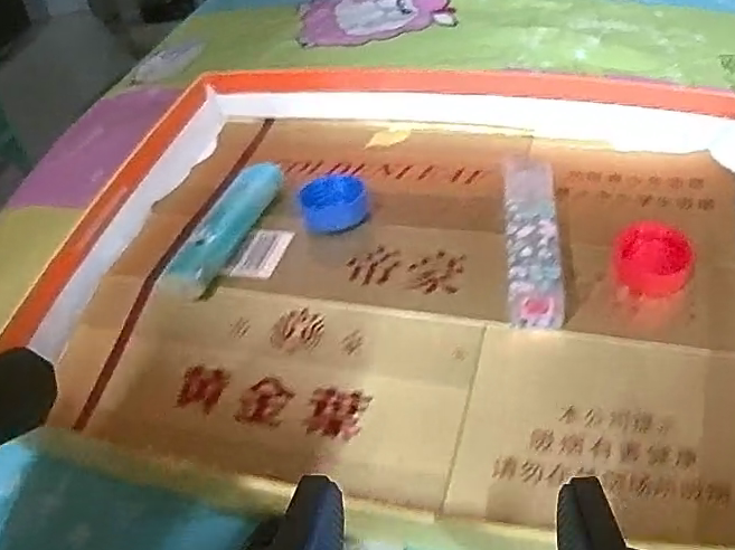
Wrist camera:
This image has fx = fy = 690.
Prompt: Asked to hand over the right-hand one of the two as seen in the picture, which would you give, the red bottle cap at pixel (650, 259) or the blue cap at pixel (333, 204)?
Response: The red bottle cap

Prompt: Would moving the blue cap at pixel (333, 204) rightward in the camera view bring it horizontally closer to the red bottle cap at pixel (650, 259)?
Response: Yes

